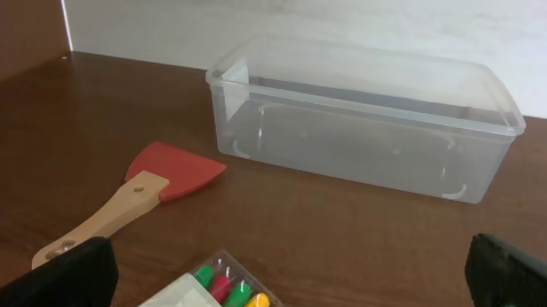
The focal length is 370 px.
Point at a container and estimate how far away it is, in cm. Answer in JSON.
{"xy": [401, 121], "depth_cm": 34.5}
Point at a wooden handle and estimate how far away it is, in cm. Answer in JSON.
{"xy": [135, 199], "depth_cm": 34.0}
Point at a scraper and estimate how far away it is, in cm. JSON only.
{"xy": [170, 172], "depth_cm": 38.0}
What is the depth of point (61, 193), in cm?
36.3
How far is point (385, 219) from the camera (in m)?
0.361
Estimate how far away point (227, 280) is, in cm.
26.4
